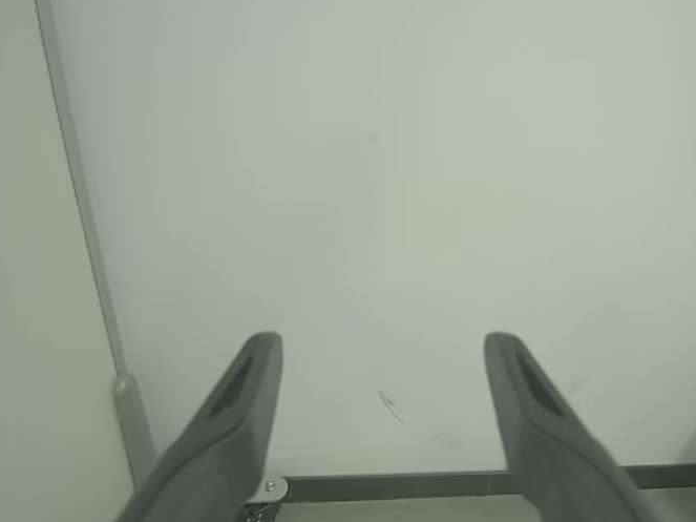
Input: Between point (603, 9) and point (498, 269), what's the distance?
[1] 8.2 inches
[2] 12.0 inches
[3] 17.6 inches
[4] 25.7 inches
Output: 2
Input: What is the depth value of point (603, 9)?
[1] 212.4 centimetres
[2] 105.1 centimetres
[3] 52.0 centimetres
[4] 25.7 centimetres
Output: 3
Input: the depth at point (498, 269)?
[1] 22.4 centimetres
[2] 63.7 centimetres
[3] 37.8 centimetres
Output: 2
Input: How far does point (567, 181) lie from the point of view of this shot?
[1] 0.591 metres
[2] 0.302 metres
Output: 1
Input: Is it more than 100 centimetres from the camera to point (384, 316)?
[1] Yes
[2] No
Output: 2
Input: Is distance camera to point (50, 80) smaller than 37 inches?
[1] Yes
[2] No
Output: 1
